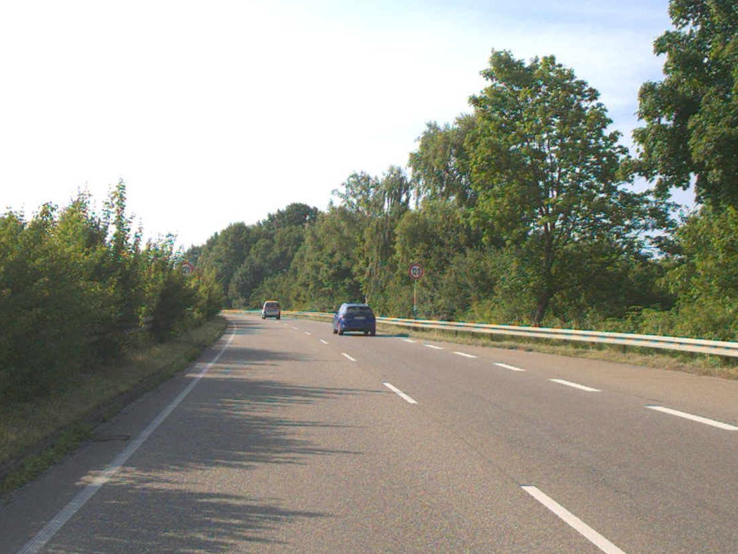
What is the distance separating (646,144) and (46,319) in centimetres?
1893

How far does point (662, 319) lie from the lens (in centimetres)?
3552

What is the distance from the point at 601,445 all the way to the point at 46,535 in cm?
698

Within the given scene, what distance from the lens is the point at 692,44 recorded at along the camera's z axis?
91.2ft

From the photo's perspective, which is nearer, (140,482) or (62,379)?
(140,482)

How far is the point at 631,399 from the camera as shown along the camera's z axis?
18.2m

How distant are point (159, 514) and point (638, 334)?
3039 cm

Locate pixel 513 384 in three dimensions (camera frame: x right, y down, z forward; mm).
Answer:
(2783, 1974, 21114)

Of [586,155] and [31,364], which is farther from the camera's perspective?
[586,155]

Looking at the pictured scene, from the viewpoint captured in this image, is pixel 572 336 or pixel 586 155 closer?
pixel 572 336

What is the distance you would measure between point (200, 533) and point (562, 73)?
116 feet

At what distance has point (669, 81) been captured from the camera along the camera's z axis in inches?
1089

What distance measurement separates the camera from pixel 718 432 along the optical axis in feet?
44.7

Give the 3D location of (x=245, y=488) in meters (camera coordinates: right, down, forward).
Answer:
(-1.03, 1.68, 9.01)

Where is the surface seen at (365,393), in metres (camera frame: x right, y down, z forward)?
(-0.05, 1.90, 18.48)

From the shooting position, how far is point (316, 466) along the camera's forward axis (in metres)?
10.2

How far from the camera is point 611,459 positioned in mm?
11137

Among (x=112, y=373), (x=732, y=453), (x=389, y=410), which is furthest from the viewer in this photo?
(x=112, y=373)

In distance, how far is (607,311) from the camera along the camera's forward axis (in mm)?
38336

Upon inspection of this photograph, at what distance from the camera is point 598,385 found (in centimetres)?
2114

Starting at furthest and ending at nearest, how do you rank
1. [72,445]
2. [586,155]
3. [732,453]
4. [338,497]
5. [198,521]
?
[586,155]
[732,453]
[72,445]
[338,497]
[198,521]

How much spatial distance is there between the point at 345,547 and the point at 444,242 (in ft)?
176

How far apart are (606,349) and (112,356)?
688 inches
